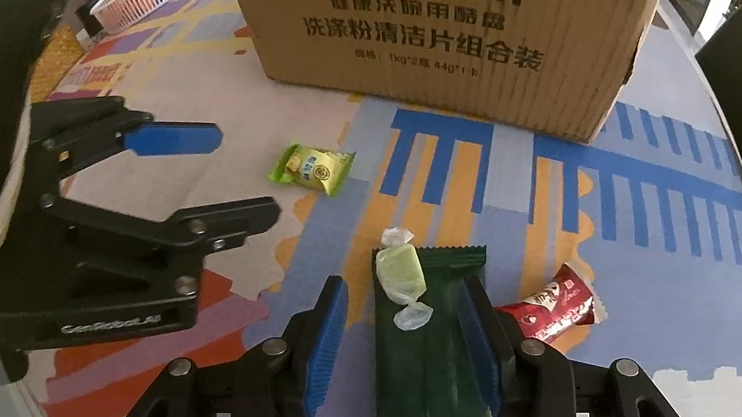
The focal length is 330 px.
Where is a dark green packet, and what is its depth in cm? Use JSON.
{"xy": [429, 401], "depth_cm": 11.1}
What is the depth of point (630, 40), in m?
0.11
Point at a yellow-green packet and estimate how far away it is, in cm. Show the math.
Location: (321, 170)
Opposite edges: (306, 186), (316, 149)
Size in the image = √((316 - 306)² + (186 - 149)²) = 38 px
Actual size ≈ 2.1 cm
Distance = focal length · actual size / size in the image = 330 · 2.1 / 38 = 18.2 cm
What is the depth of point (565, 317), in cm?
11.6
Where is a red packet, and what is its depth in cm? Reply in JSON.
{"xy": [569, 301], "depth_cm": 12.0}
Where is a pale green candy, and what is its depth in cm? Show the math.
Location: (398, 270)
Opposite edges: (379, 281), (421, 268)
Size in the image = √((421 - 379)² + (281 - 268)²) = 44 px
Actual size ≈ 1.8 cm
Distance = focal length · actual size / size in the image = 330 · 1.8 / 44 = 13.5 cm
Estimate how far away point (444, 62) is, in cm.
16.5
